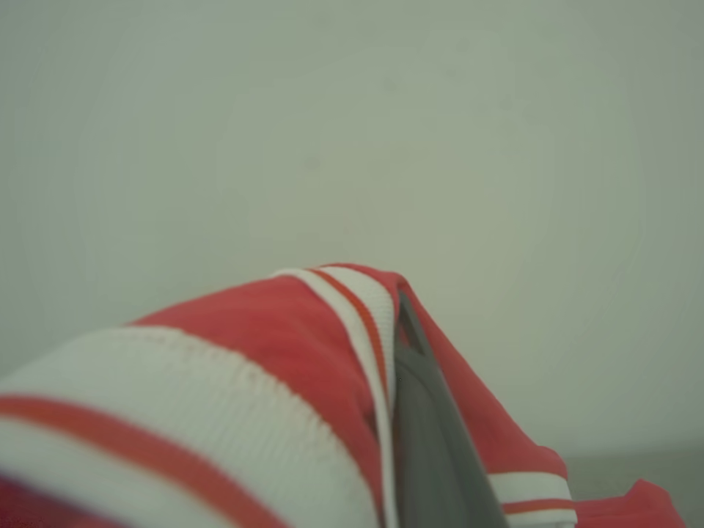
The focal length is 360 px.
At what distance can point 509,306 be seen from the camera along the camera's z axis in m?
0.446

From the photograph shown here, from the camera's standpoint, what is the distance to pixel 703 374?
0.406m

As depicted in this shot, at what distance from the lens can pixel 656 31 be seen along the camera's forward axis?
13.70 inches

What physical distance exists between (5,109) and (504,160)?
0.624 m

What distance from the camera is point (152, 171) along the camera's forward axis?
49.2 centimetres

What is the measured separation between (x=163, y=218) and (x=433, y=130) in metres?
0.363

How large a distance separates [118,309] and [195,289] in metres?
0.132

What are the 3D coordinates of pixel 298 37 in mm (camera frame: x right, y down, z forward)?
(-57, -246, 414)

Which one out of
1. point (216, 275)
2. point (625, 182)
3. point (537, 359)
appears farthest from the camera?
point (216, 275)

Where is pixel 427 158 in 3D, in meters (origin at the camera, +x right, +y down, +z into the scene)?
(0.089, -0.124, 0.424)

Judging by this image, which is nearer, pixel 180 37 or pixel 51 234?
pixel 180 37

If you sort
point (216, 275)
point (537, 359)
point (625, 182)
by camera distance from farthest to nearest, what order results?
point (216, 275) → point (537, 359) → point (625, 182)

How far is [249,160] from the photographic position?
469 mm

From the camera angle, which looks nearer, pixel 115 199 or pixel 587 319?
pixel 587 319

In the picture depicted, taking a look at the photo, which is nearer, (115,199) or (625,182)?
(625,182)

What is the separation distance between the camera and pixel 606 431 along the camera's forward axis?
44.9 cm

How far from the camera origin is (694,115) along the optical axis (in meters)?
0.364

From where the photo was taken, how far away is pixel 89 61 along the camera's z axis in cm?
46.5

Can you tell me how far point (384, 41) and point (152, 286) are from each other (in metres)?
0.438

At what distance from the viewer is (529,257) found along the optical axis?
0.427 meters

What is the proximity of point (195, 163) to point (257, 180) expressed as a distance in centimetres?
8.0

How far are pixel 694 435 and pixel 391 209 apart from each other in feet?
1.670

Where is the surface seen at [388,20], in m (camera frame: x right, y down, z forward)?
(0.039, -0.257, 0.394)
